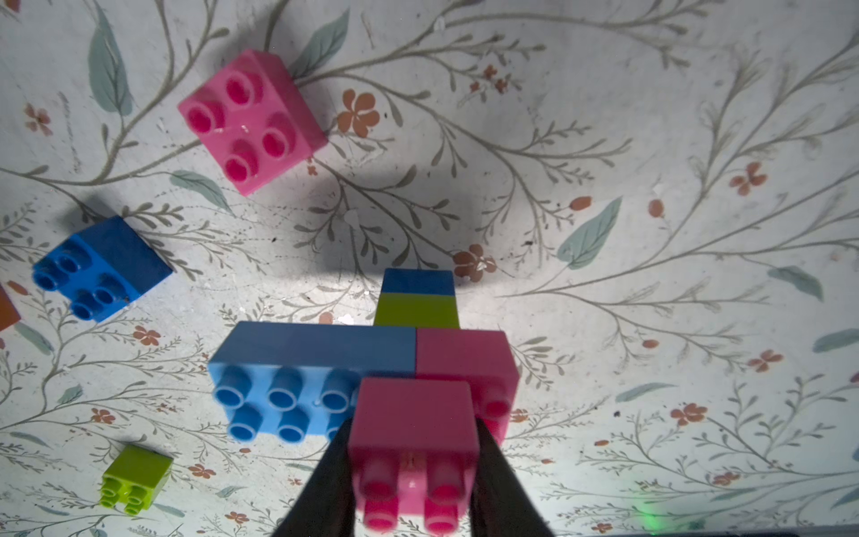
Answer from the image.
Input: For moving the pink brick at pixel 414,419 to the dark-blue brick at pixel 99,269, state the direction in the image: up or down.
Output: up
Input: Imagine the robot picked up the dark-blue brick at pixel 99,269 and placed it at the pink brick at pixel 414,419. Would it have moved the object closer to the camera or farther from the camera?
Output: closer
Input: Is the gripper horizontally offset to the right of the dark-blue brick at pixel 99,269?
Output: Yes
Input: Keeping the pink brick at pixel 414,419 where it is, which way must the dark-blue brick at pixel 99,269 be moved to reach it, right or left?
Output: right
